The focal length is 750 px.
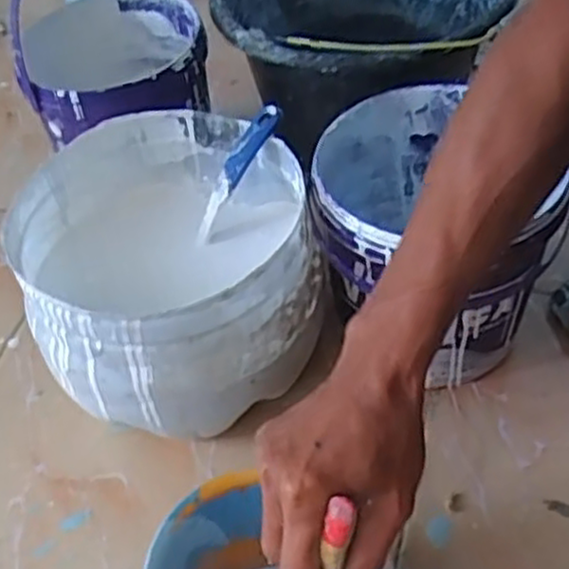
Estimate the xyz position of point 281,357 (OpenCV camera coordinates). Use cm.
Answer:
(-0.3, 5.6, 57.1)

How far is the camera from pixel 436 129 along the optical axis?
0.650m

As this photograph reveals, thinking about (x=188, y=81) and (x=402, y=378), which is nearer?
(x=402, y=378)

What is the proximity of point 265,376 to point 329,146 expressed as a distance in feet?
0.648

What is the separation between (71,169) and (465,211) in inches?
14.14

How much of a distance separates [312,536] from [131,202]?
39.4 cm

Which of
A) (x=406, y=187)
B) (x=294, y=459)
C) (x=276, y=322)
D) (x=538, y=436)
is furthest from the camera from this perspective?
(x=406, y=187)

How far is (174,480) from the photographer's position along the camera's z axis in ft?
2.017

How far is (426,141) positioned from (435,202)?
264mm

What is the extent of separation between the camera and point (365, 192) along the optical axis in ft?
2.217

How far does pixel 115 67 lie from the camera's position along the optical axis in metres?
0.805

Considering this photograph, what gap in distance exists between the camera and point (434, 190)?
1.354 ft

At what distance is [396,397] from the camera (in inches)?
15.11

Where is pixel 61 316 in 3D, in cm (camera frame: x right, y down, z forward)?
(-15.4, 2.2, 50.8)

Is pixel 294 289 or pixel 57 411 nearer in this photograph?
pixel 294 289

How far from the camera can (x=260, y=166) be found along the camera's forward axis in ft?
2.125

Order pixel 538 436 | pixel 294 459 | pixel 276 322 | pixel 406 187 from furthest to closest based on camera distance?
pixel 406 187 → pixel 538 436 → pixel 276 322 → pixel 294 459

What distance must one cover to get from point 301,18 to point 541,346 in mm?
443

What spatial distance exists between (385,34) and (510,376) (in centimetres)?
43.2

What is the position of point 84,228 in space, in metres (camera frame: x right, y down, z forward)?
(-0.176, -0.050, 0.654)

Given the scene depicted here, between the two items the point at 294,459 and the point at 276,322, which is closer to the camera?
the point at 294,459

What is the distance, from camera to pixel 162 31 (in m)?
0.797

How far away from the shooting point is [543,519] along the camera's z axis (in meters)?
0.569
